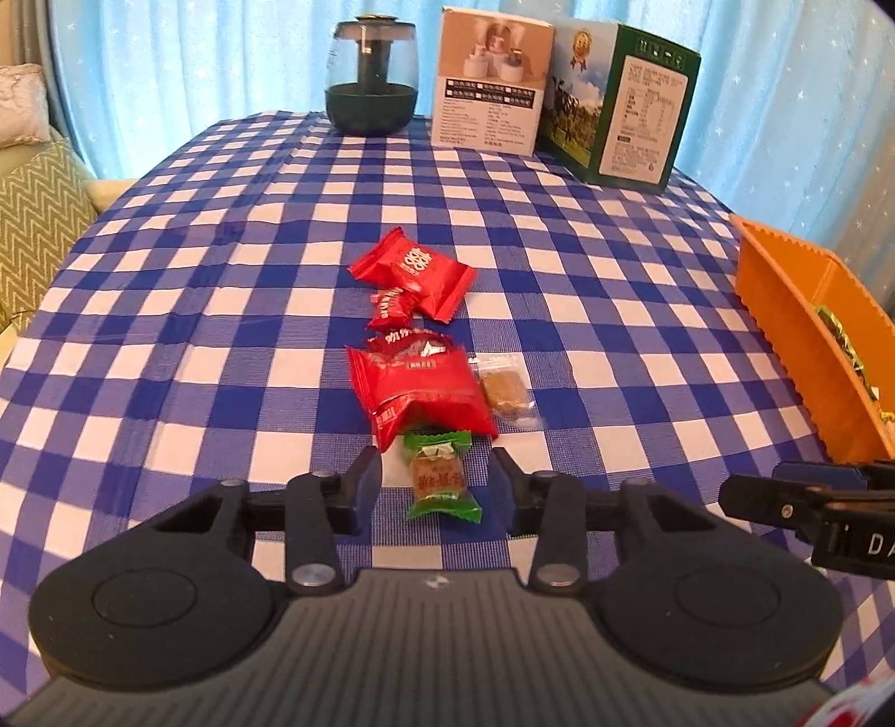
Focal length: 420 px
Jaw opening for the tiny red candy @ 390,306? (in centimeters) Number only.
2.3
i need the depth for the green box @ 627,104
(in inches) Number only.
14.6
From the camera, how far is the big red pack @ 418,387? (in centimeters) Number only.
17.6
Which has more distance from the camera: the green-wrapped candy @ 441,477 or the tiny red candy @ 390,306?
tiny red candy
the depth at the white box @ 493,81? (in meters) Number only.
0.422
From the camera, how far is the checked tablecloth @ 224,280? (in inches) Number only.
10.2
